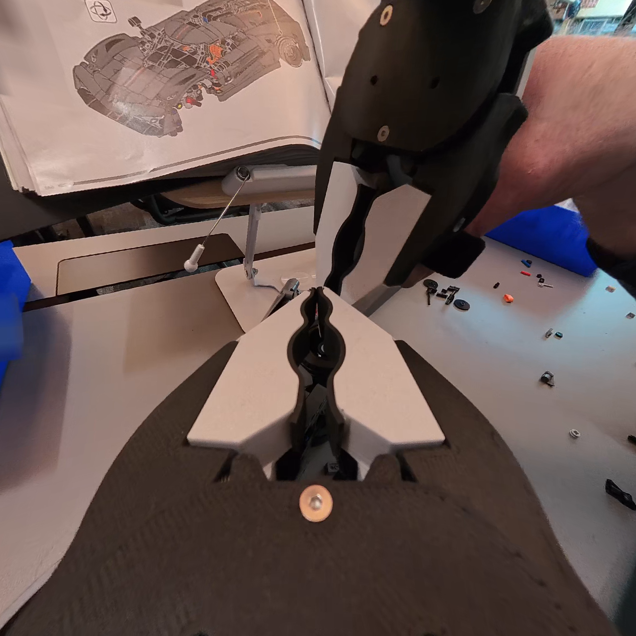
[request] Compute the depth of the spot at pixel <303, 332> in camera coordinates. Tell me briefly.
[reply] Looks like 102 mm.
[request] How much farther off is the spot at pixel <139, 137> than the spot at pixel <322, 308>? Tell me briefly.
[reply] It's 73 mm farther away.
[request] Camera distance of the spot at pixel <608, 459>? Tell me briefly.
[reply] Roughly 259 mm from the viewpoint.
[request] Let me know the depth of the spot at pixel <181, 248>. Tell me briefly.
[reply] Roughly 460 mm.
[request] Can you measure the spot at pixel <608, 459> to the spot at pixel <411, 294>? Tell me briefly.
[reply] 276 mm
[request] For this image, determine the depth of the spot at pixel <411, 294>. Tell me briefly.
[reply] It's roughly 426 mm from the lens.
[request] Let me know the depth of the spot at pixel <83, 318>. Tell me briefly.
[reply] 324 mm or so.
